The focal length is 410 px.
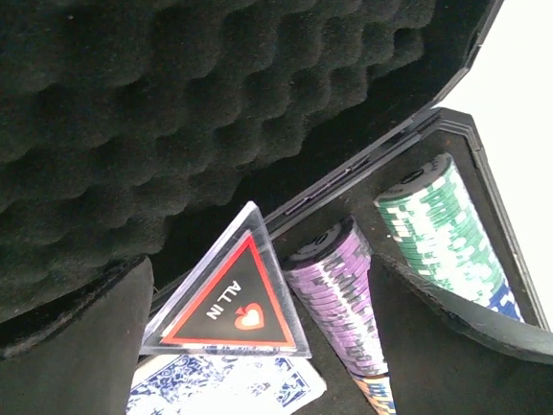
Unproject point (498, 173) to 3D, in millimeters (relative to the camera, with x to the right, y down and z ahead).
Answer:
(139, -21, 261)

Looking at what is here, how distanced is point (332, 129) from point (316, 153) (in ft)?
0.04

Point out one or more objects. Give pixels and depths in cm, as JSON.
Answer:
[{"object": "triangular marker", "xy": [231, 302], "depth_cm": 15.9}]

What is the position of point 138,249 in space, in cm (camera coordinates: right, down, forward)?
(-5.3, 1.6, 15.4)

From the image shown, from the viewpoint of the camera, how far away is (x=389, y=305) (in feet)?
0.41

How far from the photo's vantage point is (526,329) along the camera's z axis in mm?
83

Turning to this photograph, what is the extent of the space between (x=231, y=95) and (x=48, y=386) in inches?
3.45

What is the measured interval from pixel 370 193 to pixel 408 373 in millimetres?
87

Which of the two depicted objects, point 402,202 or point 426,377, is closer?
point 426,377

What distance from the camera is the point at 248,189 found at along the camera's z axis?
0.539 ft

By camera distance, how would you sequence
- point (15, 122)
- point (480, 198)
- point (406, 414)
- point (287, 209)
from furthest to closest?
point (480, 198), point (287, 209), point (406, 414), point (15, 122)

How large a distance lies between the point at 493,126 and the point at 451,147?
0.285 ft

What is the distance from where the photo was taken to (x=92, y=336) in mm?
95

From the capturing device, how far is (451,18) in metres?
0.14

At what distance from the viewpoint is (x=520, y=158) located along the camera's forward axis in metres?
0.26

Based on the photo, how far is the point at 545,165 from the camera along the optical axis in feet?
0.88

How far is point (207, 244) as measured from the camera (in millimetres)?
160

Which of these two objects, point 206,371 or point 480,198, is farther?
point 480,198
